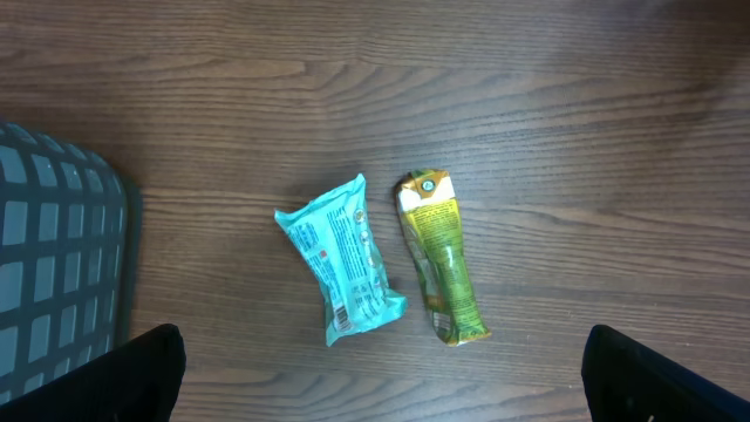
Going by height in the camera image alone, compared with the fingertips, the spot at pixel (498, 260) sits higher.
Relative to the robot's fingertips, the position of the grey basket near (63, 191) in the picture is higher.
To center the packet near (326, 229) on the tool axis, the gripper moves 42mm left and 79mm down.
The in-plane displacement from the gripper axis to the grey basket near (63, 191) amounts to 196mm left and 20mm down.
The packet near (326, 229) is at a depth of 316mm.
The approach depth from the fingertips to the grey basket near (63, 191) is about 147mm.
